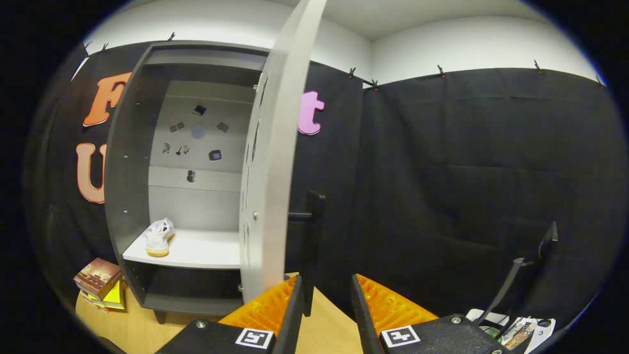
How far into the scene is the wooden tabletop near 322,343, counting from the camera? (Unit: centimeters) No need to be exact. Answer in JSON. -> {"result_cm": 48}
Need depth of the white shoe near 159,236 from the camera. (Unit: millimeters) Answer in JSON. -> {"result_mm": 394}
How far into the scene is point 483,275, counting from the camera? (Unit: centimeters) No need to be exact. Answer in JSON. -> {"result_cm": 59}
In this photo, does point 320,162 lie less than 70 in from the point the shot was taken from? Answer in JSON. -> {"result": true}
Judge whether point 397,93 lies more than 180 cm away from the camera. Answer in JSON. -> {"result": false}
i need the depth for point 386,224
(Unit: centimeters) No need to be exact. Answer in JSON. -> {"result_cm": 106}
